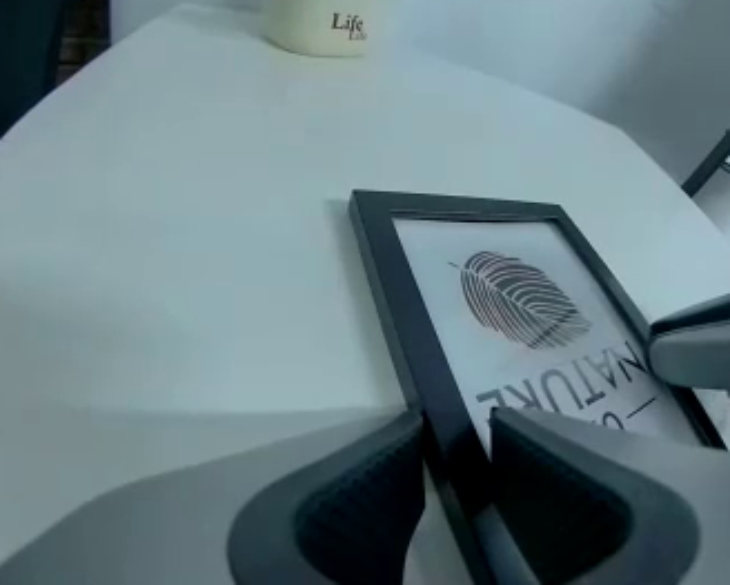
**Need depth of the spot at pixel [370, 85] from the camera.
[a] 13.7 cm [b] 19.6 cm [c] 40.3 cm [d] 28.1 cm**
d

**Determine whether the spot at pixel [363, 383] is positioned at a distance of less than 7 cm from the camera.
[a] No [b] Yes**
a

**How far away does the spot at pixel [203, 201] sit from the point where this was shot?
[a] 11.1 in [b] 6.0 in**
b

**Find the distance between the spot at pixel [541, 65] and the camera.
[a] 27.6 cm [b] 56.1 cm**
b

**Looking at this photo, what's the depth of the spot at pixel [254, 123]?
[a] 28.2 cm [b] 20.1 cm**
b

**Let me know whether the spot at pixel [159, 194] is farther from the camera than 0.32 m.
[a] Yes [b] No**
b

